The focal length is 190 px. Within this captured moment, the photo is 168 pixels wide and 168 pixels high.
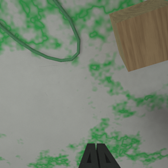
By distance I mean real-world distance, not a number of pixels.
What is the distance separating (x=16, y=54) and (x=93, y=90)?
0.08m

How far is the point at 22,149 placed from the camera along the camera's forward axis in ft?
0.80

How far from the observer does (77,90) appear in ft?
0.66

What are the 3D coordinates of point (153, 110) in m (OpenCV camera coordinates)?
(0.076, 0.029, 0.215)

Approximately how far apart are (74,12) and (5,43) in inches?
2.73

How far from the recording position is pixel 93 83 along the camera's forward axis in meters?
0.20

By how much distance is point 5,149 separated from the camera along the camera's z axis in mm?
243

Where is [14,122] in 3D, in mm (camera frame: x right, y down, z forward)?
(-80, 45, 221)

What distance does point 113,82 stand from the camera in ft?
0.65

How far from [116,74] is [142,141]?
0.322 feet

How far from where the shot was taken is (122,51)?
0.14 metres

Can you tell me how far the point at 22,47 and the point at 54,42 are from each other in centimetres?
3.0

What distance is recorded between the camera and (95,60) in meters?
0.19

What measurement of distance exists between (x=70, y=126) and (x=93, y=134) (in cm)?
3.0

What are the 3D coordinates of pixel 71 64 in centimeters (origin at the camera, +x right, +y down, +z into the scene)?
(-1.2, -1.9, 18.7)

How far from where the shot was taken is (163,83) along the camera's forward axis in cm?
19.9

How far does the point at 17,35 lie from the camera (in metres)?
0.17

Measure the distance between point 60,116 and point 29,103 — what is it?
3.7 cm
